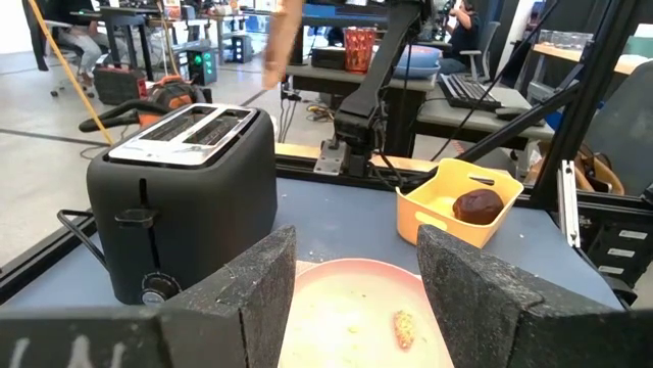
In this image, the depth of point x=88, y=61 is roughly 137.9 inches.
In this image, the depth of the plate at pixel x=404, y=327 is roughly 13.5 inches.
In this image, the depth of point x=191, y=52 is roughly 159.4 inches.
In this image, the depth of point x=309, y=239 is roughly 19.5 inches.
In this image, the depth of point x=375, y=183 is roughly 25.7 inches.
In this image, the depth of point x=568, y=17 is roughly 101.4 inches.
